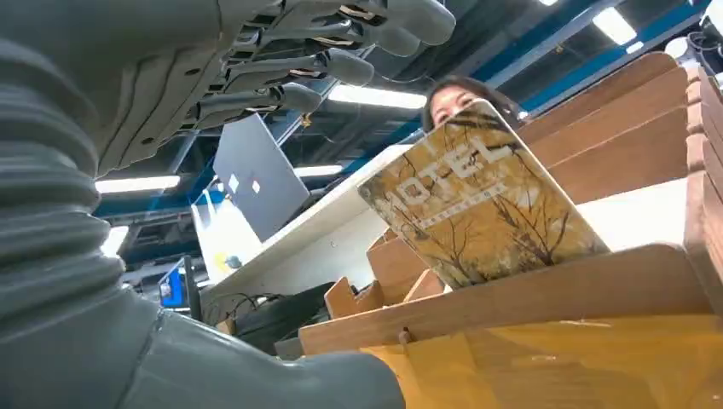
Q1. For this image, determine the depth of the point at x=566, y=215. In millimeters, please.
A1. 93 mm.

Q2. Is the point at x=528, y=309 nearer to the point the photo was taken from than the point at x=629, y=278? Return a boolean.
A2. False

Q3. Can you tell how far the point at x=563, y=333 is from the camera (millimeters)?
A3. 100 mm.

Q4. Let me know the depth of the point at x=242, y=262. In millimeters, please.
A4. 948 mm.

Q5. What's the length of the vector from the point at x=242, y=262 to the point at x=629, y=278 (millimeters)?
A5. 953 mm.

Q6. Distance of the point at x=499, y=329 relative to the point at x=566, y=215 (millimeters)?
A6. 45 mm.

